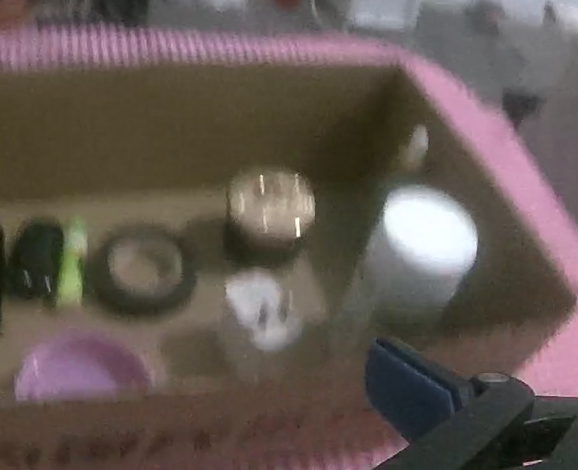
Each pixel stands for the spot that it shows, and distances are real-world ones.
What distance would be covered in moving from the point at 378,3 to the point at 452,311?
1610 millimetres

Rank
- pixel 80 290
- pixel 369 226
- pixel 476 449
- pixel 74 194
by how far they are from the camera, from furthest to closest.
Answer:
pixel 369 226 > pixel 74 194 > pixel 80 290 > pixel 476 449

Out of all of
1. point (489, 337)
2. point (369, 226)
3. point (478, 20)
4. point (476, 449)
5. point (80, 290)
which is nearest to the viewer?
point (476, 449)

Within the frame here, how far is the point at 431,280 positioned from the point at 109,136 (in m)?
0.222

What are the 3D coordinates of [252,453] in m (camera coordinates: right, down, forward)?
(-0.015, 0.106, 0.276)

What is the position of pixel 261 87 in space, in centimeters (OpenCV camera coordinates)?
(-1.7, -9.6, 38.1)

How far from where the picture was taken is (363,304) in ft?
1.002

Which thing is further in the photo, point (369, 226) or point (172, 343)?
point (369, 226)

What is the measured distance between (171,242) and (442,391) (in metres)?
0.290

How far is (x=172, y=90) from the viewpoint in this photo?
36.2 cm

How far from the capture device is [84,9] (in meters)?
1.113

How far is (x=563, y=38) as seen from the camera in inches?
30.14

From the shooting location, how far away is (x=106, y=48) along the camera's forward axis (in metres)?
0.511

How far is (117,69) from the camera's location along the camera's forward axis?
339mm

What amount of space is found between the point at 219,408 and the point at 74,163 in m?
0.224

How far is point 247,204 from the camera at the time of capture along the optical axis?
1.225 ft

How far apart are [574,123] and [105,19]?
927mm

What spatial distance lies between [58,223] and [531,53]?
2022 mm

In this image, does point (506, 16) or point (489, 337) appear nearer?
point (489, 337)

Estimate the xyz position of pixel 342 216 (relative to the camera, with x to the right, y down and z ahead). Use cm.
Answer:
(4.1, -1.4, 44.4)

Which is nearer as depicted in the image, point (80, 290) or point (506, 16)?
point (80, 290)

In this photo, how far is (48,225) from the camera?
1.193ft

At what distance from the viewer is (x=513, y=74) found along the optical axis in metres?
1.798
